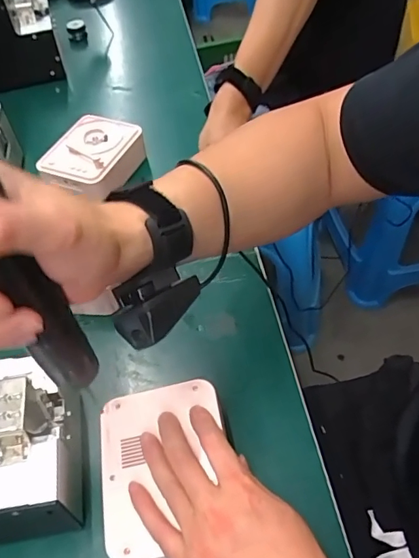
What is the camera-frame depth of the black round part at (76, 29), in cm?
90.1
